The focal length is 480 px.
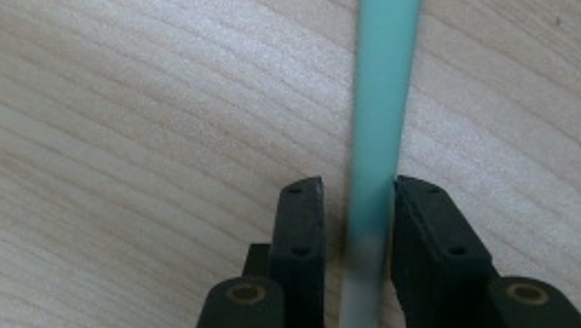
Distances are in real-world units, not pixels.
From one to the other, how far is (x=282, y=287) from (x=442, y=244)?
0.083 ft

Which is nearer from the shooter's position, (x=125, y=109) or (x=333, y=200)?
(x=333, y=200)

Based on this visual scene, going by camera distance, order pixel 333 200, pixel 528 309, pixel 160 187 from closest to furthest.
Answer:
pixel 528 309 → pixel 333 200 → pixel 160 187

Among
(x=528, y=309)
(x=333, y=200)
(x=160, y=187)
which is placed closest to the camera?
(x=528, y=309)

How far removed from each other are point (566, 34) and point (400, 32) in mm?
43

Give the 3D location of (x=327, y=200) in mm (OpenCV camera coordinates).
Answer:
(7, 7, 97)

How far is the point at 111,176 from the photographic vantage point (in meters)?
0.115

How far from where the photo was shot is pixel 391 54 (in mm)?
95

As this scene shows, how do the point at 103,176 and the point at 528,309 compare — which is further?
the point at 103,176

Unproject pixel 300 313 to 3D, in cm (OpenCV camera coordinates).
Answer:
(0.2, 2.3, 7.3)

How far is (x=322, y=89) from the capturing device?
0.371ft

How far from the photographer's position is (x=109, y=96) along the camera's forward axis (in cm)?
11.5

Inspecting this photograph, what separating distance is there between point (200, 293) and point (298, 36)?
6.5 cm

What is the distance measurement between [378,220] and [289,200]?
1.9cm

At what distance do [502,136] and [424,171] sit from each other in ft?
0.070

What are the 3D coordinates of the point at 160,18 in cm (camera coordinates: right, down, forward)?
(-3.0, -3.4, 11.5)

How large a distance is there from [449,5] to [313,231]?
0.221 feet

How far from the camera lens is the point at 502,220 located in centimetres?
11.1

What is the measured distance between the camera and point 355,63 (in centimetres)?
10.8

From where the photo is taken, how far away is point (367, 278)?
0.095 m

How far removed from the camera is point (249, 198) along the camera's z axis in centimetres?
11.4

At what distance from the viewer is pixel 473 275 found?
7.0 centimetres

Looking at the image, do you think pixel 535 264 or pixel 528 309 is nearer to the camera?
pixel 528 309
